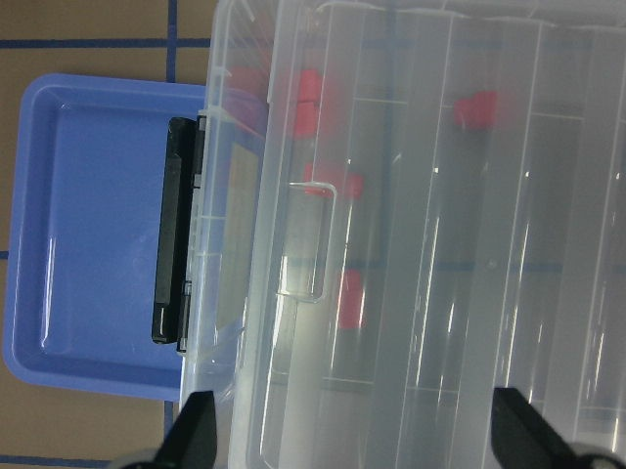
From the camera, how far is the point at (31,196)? roughly 48.3 cm
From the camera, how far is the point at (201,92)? roughly 46.6 cm
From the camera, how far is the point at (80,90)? roughly 47.6 cm
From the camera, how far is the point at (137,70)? roughly 49.5 cm
